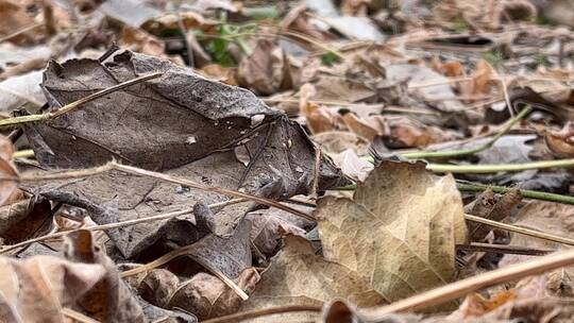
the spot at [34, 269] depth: 33.3 cm
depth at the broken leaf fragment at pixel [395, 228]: 40.0 cm
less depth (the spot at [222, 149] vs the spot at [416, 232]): The spot at [416, 232]
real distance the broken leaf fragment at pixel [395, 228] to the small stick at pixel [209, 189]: 6.6 cm
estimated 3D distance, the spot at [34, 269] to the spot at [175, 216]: 10.4 cm
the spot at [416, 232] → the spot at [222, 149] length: 10.4 cm
